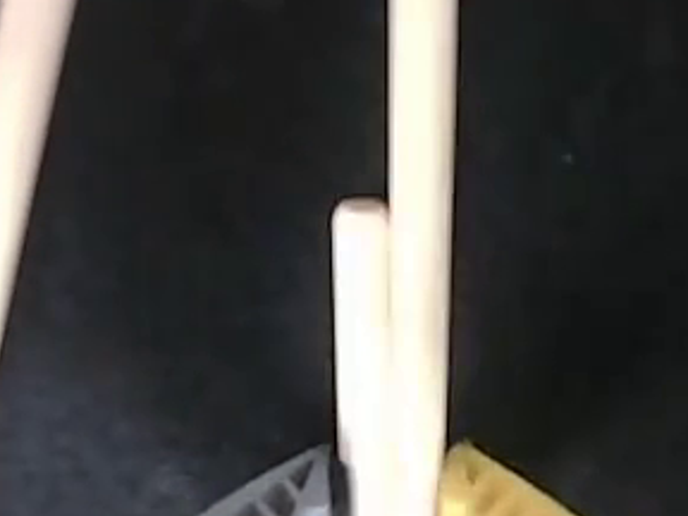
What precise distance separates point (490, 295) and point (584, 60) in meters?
0.029

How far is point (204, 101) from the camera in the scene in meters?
0.121

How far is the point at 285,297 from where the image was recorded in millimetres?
130

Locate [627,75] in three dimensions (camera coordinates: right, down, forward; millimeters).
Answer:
(30, -19, 116)

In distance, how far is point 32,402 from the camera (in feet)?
0.450

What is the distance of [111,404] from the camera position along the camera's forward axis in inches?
5.39

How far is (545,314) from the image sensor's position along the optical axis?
127mm

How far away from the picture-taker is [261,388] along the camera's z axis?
13.5cm

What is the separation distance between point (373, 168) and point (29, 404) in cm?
5.3

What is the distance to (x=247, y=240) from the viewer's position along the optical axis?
0.417ft

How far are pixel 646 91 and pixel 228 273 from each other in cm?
5.2

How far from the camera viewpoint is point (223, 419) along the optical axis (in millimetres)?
137

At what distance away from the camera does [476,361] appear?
13.0cm

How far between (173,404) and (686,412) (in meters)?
0.064

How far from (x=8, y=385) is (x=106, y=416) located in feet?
0.040

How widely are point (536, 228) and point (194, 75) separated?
0.136 feet

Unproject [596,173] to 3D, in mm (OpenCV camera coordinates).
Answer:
(28, -9, 120)

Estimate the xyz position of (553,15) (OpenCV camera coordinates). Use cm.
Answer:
(2.2, -2.5, 11.4)
